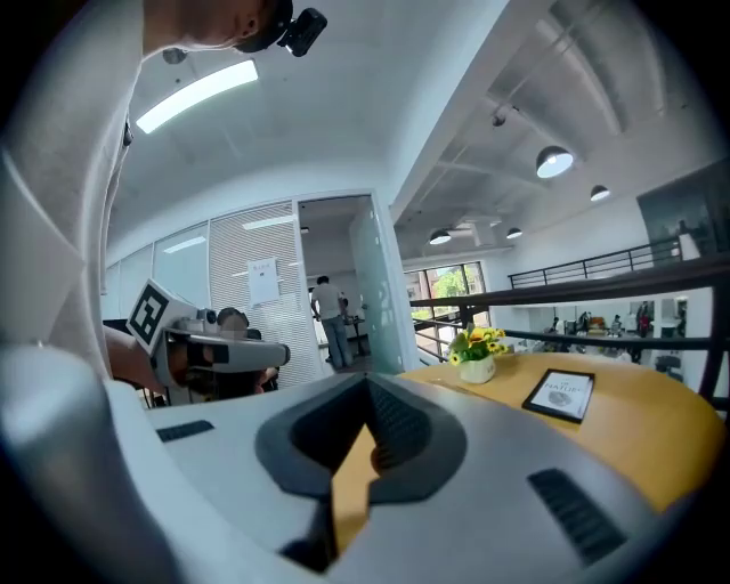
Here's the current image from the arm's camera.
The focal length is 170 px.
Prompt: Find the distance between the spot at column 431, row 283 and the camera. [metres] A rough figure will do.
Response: 5.25 m

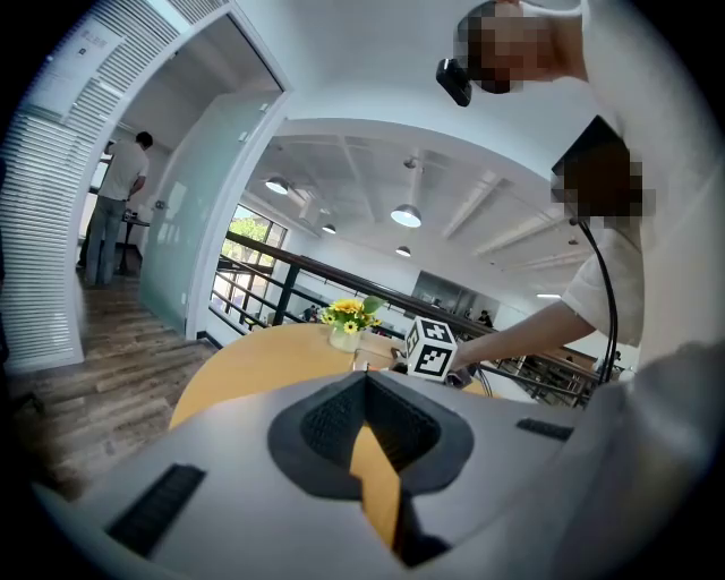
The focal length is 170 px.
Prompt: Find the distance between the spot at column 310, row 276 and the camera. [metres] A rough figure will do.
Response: 5.84 m

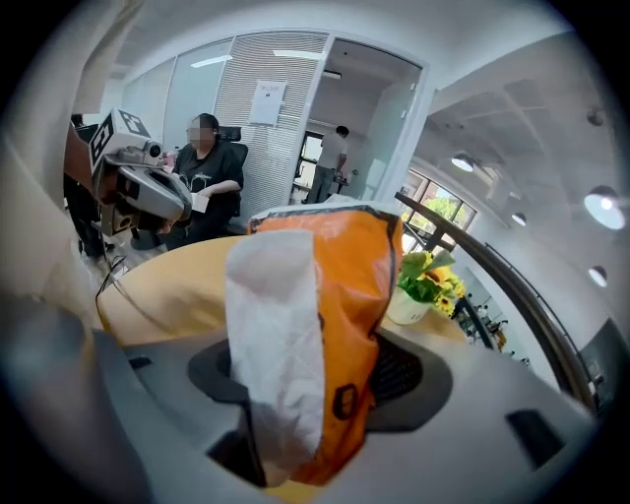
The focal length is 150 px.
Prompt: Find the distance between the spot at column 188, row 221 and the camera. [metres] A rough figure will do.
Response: 0.82 m

